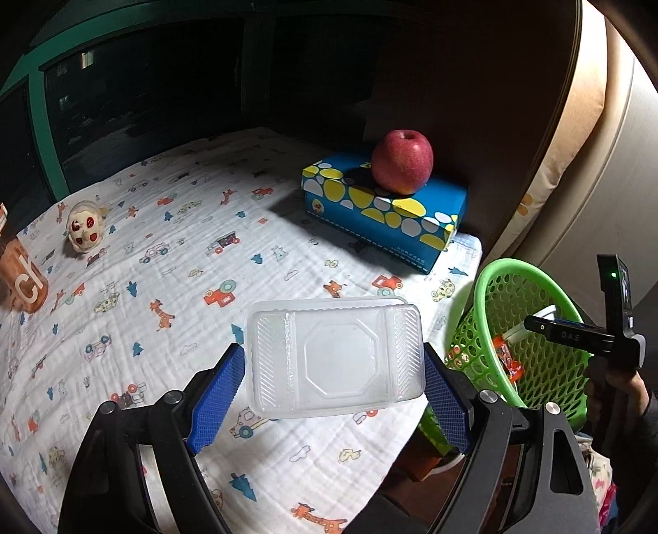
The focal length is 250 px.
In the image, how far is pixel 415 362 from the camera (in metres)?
0.10

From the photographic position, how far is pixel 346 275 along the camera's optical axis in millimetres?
329

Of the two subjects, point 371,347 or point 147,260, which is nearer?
point 371,347

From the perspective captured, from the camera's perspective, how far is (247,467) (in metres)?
0.17

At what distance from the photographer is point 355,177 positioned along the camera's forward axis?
0.34 meters

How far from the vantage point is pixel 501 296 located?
353 mm

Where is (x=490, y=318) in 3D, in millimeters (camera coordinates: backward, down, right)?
(-389, 70, 295)

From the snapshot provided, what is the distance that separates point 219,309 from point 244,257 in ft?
0.29

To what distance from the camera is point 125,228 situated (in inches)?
13.85

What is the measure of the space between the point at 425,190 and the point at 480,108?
0.565 ft

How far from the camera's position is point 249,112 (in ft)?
2.13

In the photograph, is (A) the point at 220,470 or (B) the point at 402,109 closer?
(A) the point at 220,470

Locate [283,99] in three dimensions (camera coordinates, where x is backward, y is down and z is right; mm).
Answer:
(-619, -547, -136)

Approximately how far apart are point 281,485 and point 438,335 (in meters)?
0.23

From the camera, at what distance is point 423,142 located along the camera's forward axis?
271mm

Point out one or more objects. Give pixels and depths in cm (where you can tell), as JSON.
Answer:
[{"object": "clear plastic food container", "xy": [335, 355]}, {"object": "basket", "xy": [494, 279], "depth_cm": 31.1}, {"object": "blue spotted tissue box", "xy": [383, 210], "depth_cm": 30.8}, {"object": "red apple", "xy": [403, 161], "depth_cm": 26.8}, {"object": "brown box", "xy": [21, 271]}, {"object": "wooden wall", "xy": [494, 103], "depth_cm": 24.7}]

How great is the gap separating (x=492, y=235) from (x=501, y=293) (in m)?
0.11

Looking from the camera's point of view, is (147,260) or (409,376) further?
(147,260)
